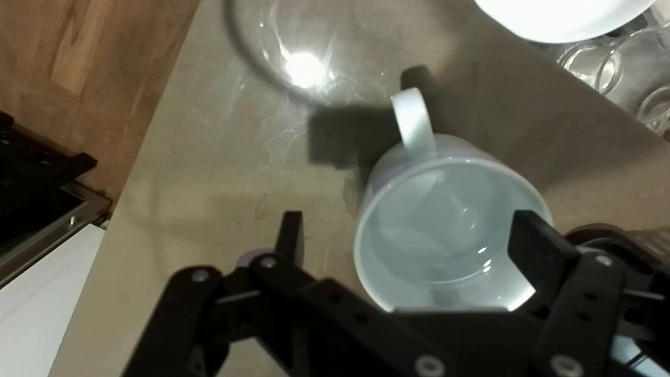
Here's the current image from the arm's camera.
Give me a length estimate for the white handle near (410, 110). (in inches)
About 1.3 inches.
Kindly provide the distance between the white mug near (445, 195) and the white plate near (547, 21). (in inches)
About 7.3 inches.
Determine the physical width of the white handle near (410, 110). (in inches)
About 0.5 inches.
